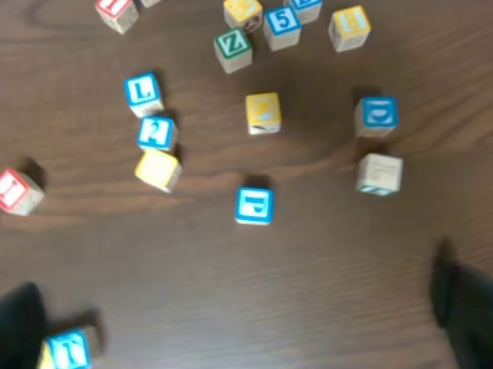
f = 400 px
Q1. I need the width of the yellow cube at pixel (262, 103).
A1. 1.2 in

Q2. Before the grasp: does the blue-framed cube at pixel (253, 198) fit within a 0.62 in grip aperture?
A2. Nope

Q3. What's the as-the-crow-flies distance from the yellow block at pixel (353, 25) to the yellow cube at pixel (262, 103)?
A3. 4.9 in

